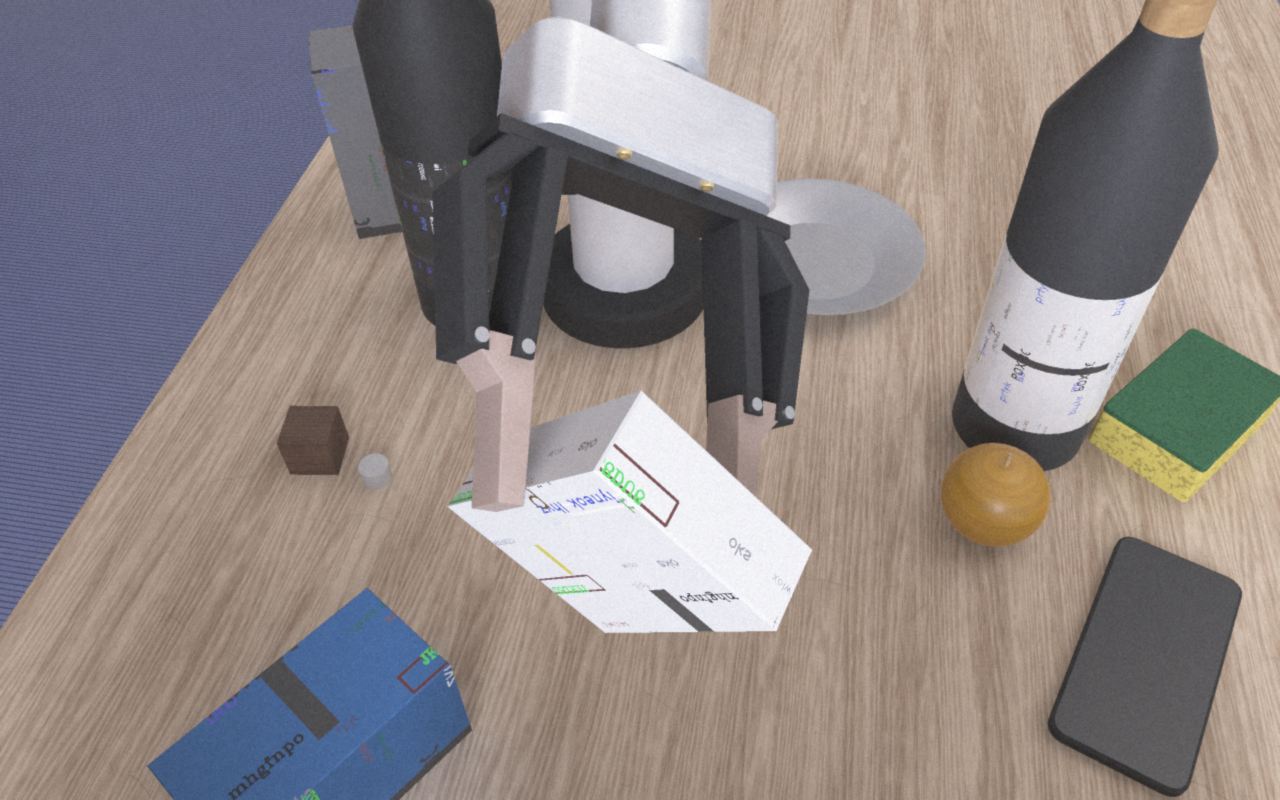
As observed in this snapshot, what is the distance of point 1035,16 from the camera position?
1.082 metres

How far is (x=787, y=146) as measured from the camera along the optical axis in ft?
3.070

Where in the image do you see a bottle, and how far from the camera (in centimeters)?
(1091,237), 54.0 centimeters

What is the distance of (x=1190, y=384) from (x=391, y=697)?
54.1 centimetres

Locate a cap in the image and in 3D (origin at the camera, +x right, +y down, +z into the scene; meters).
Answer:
(375, 471), at (-0.175, 0.047, 0.677)

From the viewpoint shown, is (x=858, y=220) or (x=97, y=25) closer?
(x=858, y=220)

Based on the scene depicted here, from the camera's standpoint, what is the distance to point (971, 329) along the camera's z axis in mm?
774

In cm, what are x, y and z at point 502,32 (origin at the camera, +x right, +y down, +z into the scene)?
(-14.5, -38.8, 108.4)

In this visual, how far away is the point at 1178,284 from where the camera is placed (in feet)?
2.631

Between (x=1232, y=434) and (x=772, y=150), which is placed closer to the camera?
(x=772, y=150)

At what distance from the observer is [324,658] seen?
51.6 cm

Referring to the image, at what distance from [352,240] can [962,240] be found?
50.6cm

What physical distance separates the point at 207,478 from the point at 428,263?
210 mm

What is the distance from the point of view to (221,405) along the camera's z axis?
29.06 inches

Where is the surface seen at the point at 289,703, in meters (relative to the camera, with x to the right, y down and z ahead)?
(-0.171, 0.148, 0.501)

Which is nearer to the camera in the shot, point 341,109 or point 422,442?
point 422,442

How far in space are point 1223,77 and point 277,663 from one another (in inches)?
39.18

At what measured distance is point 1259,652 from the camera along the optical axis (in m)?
0.593

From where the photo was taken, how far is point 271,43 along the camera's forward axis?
7.929ft
